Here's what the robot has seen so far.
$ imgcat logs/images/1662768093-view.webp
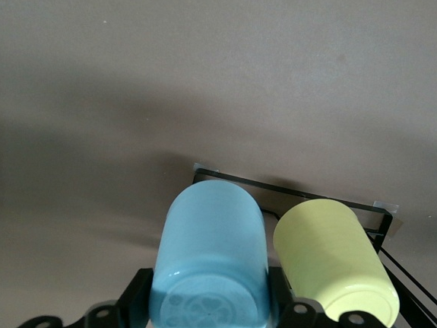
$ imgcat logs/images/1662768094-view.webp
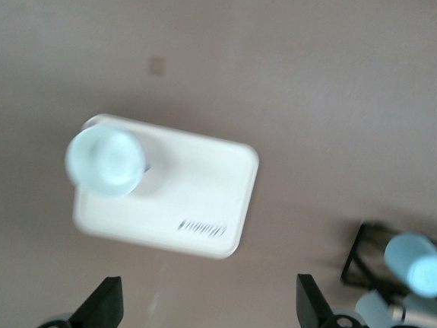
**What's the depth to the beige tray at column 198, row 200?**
approx. 54 centimetres

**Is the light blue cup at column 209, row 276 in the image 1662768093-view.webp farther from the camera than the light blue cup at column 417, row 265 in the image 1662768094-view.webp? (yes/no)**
no

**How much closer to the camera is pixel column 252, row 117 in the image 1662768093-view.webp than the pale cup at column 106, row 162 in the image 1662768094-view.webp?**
21 centimetres

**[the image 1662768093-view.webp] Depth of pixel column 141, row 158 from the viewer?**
approx. 31 centimetres

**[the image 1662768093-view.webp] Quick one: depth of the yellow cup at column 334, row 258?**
approx. 20 centimetres

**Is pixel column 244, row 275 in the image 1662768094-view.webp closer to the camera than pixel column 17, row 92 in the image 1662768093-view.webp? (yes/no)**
no

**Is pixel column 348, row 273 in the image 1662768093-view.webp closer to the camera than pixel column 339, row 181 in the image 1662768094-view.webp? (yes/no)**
yes

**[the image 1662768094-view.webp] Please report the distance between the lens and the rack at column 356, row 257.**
approx. 54 centimetres

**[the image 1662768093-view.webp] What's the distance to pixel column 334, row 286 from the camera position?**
approx. 18 centimetres

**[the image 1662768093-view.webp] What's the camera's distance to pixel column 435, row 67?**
approx. 29 centimetres

